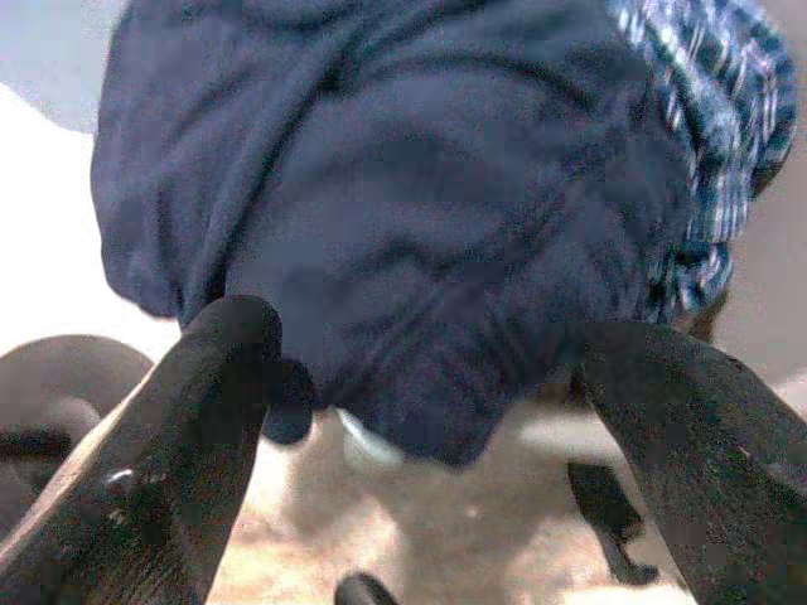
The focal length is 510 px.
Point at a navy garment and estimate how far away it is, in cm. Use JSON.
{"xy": [444, 182], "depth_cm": 14.8}
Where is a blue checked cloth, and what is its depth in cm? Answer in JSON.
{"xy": [715, 53], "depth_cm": 21.6}
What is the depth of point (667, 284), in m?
0.243
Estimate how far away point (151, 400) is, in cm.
6.5
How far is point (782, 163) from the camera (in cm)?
28.2
